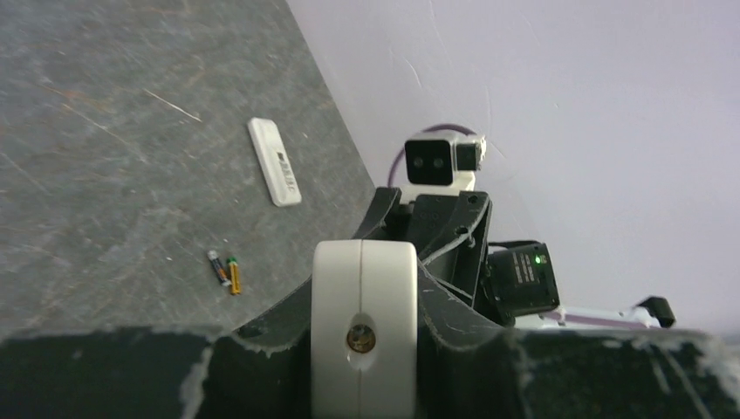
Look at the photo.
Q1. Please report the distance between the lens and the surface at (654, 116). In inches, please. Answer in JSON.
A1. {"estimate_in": 23.3}

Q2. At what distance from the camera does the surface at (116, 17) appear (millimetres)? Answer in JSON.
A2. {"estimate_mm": 423}

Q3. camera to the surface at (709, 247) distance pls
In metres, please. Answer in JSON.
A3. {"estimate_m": 0.612}

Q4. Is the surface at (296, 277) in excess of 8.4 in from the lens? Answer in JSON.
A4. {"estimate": true}

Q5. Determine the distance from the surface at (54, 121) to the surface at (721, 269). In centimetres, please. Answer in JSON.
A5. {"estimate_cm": 91.9}

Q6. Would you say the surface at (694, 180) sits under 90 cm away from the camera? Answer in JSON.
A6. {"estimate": true}

